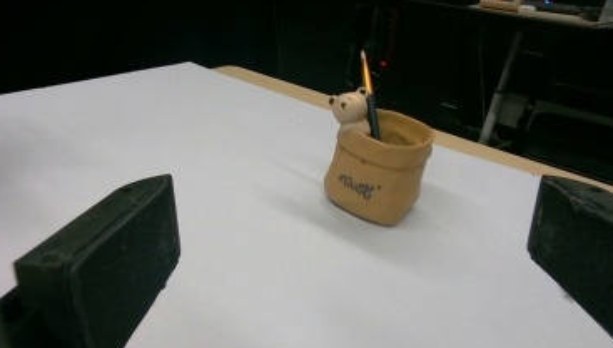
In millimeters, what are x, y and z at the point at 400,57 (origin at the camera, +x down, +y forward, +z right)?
(-676, 2074, 546)

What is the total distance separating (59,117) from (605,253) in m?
0.527

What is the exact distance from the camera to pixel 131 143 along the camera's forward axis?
40.7cm

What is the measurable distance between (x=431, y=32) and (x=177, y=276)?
2.002 m

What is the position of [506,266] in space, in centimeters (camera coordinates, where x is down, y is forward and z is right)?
(7.1, 27.2, 15.4)

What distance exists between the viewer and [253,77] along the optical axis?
0.702 metres

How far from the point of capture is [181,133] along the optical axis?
1.430ft

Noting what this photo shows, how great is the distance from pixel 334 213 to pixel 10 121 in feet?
1.294

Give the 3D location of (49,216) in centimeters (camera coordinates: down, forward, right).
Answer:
(3.3, 29.4, -20.3)

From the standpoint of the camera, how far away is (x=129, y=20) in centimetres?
130.4

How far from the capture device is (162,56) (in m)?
1.467

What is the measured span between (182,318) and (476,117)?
2.007 metres

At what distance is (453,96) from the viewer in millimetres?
1971

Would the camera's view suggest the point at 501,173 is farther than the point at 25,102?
No

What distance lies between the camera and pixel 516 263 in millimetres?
276

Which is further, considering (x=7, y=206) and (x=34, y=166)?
(x=34, y=166)

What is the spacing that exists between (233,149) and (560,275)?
1.178 feet

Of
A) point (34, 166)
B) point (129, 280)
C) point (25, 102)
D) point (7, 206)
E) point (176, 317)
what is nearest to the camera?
point (129, 280)

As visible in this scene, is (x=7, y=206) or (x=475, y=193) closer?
(x=7, y=206)

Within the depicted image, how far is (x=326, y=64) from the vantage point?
1.716 metres

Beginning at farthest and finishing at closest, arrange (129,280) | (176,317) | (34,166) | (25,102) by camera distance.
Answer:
(25,102) > (34,166) > (176,317) > (129,280)

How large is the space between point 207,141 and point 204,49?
1.357 m

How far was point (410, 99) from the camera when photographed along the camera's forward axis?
6.990 feet
